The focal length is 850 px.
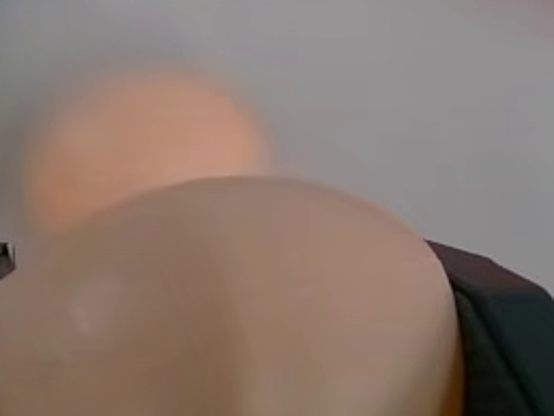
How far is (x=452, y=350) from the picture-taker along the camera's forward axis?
0.078m

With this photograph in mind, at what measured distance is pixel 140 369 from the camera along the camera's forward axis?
6.8 centimetres

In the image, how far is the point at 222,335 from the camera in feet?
0.227

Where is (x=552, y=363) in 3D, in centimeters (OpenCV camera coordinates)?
(2.2, 1.3, 7.3)

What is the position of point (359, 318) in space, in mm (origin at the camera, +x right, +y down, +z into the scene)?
(7, 9, 74)

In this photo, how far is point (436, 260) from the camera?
84 millimetres

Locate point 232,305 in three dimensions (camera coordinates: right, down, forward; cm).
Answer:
(-0.4, 0.8, 7.1)

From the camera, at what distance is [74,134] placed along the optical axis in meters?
0.169

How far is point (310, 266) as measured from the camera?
0.247 feet

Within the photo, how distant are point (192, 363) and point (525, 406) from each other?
0.026 meters

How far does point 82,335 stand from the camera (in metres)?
0.069

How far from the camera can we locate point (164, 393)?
2.65 inches

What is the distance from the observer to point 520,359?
7.3cm
